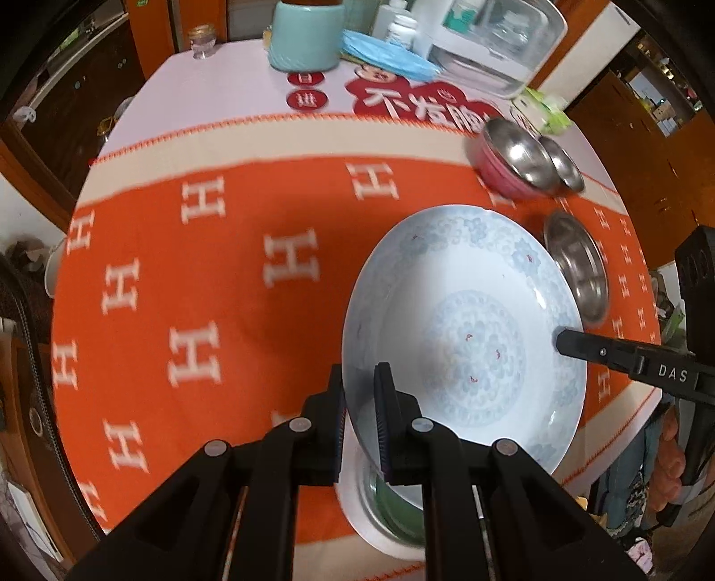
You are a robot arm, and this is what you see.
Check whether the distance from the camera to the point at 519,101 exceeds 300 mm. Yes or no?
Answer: Yes
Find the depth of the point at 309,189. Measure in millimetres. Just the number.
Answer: 246
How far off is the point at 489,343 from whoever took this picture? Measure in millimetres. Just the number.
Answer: 153
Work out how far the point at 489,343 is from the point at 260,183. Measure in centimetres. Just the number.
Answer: 23.8
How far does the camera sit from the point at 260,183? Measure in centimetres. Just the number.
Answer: 23.7
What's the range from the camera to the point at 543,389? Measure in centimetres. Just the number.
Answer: 15.2
